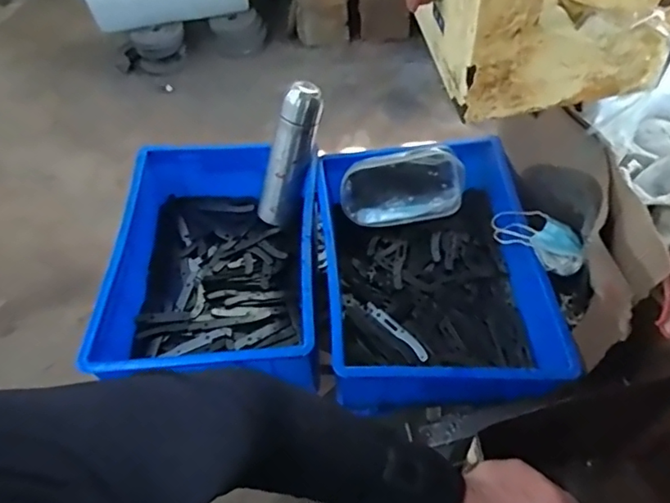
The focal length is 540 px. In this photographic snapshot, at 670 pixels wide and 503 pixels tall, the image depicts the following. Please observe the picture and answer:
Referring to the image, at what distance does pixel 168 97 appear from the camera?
204.6 cm

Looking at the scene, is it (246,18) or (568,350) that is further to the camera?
(246,18)

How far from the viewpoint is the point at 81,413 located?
275 mm

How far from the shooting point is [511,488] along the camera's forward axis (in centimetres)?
46.1

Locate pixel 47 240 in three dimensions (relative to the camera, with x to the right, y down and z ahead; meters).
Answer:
(-0.950, -0.037, 1.796)

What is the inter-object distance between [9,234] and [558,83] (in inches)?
71.73

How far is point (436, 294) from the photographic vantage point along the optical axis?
0.84m

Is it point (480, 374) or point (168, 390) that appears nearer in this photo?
point (168, 390)

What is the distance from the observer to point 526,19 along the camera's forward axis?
44.3 centimetres

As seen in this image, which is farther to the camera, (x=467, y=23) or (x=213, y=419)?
(x=467, y=23)

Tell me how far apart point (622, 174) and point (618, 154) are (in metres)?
0.03

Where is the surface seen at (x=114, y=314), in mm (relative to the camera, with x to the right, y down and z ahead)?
(-303, 87, 745)

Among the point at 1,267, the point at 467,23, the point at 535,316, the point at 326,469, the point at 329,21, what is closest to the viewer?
the point at 326,469

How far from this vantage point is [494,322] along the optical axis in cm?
80.3

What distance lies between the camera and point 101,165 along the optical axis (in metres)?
1.91

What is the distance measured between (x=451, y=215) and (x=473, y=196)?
54 millimetres

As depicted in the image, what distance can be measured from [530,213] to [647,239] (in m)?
0.24

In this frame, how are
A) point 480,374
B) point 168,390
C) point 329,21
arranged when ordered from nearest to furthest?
1. point 168,390
2. point 480,374
3. point 329,21

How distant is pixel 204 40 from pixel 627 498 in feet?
7.13

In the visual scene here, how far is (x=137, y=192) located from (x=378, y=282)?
0.41 meters

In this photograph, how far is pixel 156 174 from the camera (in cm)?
91.3

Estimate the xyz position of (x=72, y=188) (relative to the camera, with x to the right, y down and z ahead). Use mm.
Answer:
(-902, -215, 1866)

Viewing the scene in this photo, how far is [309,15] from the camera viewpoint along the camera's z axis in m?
2.15
